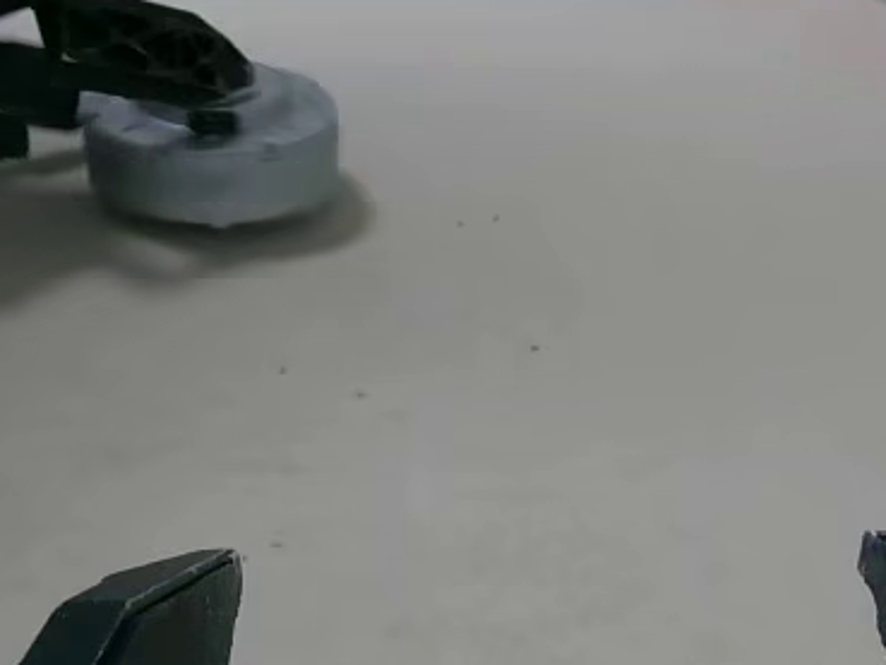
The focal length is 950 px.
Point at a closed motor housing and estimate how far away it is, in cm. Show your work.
Position in the image: (210, 147)
Edges: (89, 177), (336, 127)
Apparent size = sqrt((336 - 89)**2 + (177 - 127)**2) = 252 px
Physical size ~ 8.3 cm
Depth = focal length * physical size / apparent size = 950 * 8.3 / 252 = 31.3 cm
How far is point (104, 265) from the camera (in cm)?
29.5
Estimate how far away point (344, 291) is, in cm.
30.0
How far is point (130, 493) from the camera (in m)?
0.223
